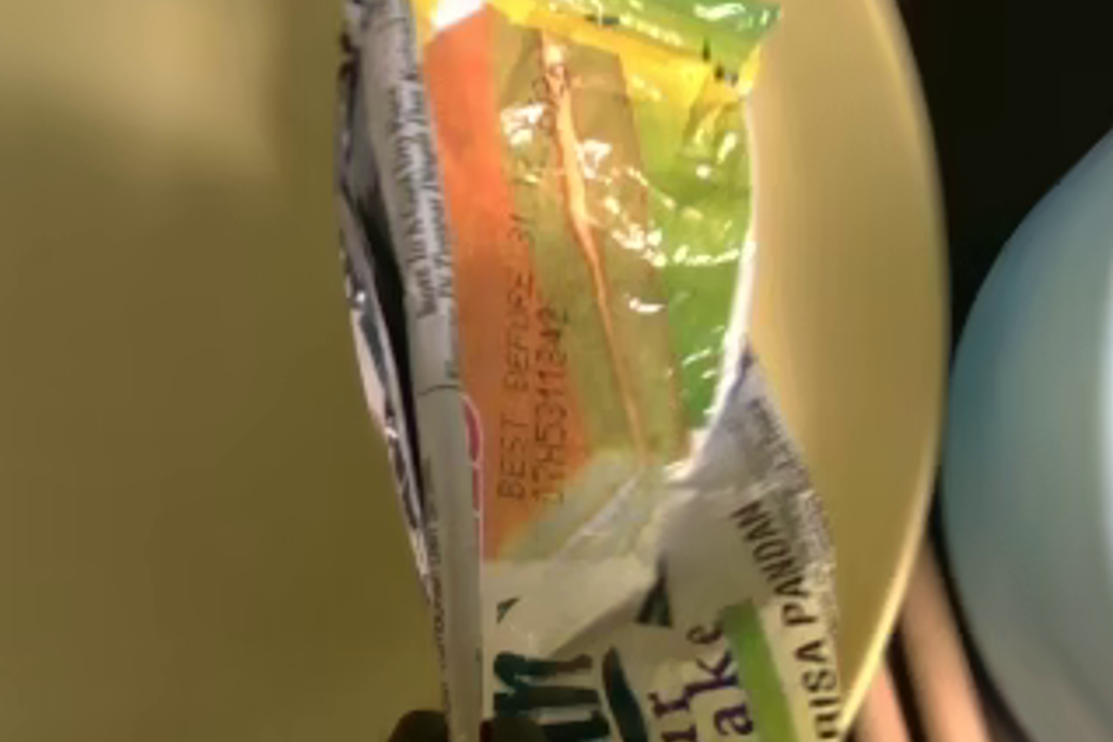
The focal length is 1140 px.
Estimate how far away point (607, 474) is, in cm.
11.1
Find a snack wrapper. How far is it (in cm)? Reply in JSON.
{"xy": [551, 54], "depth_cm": 12.3}
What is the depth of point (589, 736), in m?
0.102
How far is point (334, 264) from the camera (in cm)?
13.7
